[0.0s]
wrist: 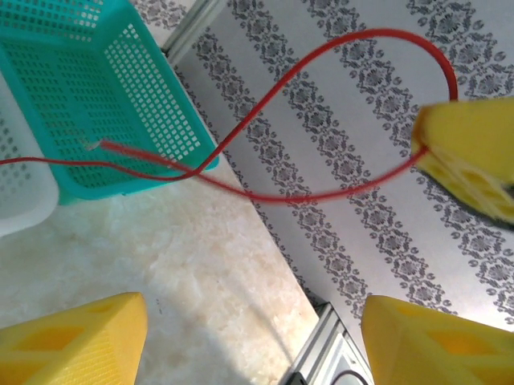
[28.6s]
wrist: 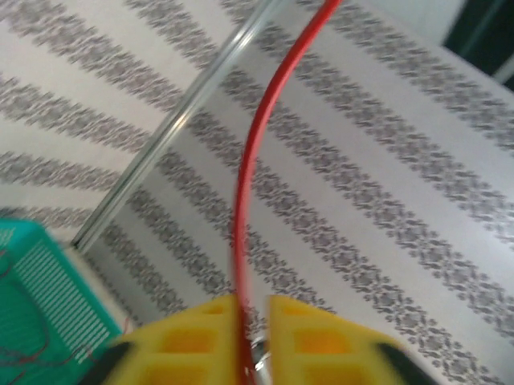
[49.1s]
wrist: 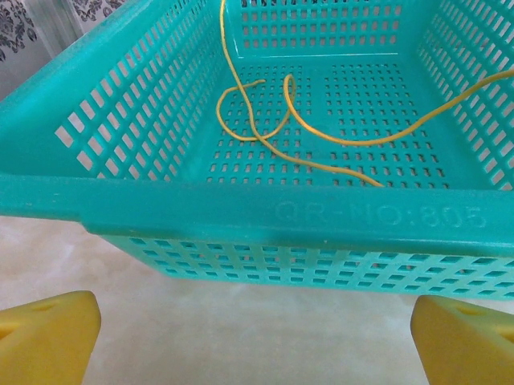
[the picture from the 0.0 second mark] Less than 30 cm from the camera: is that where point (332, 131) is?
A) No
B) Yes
A) No
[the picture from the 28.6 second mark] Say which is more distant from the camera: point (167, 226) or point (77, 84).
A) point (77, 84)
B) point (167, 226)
B) point (167, 226)
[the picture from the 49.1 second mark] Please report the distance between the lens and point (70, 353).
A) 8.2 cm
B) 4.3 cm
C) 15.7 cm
A) 8.2 cm
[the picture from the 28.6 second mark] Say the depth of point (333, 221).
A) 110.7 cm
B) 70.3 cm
B) 70.3 cm
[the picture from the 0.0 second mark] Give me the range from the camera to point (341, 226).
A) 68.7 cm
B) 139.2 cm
A) 68.7 cm
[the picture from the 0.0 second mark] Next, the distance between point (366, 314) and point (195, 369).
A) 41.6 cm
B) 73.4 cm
A) 41.6 cm
